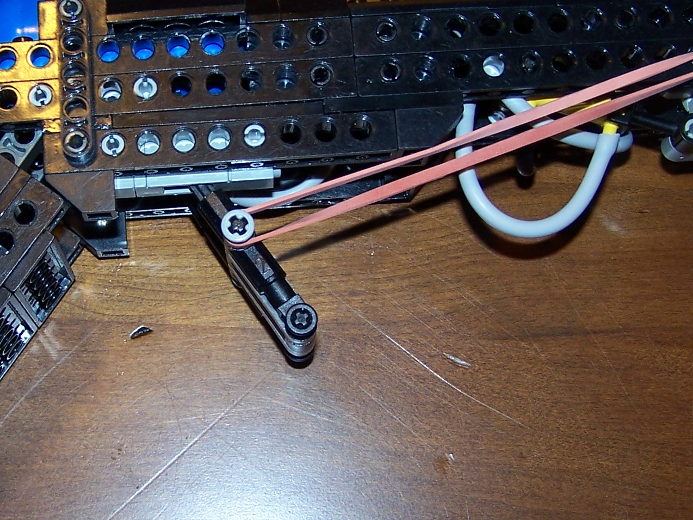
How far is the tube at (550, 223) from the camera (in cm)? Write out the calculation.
Endpoints: (456, 134), (631, 135)
Real size ≈ 4.1 cm
Apparent size = √((631 - 456)² + (135 - 134)²) = 175 px
Focal length ≈ 1540 px
Distance from the camera = focal length × real size / apparent size = 1540 × 4.1 / 175 = 36.1 cm
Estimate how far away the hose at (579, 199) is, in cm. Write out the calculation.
Endpoints: (456, 134), (631, 135)
Real size ≈ 4.1 cm
Apparent size = √((631 - 456)² + (135 - 134)²) = 175 px
Distance from the camera = focal length × real size / apparent size = 1540 × 4.1 / 175 = 36.1 cm
